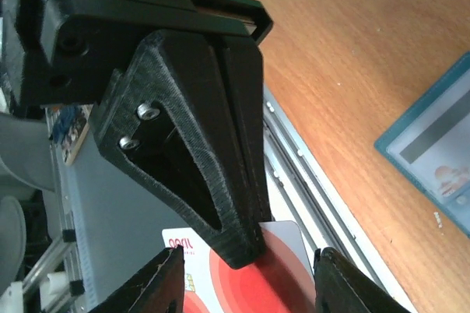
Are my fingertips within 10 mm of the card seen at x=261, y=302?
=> no
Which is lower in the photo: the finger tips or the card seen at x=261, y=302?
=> the card seen at x=261, y=302
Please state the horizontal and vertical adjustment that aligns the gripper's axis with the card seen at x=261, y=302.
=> right by 5 mm; down by 25 mm
